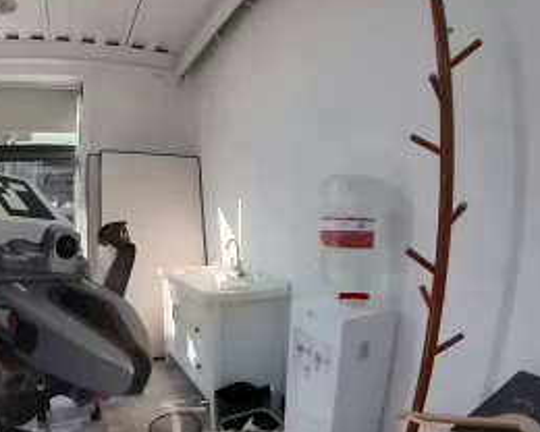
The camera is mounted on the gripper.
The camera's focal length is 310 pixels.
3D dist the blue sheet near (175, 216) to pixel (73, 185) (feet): Not in frame.
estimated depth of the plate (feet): Plate not found.
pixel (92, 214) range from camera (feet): 8
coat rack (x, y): (445, 223)
